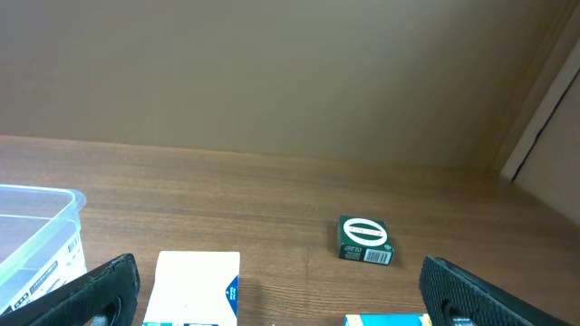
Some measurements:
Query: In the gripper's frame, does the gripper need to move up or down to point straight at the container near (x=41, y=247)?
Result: Down
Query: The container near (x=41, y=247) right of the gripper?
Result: No
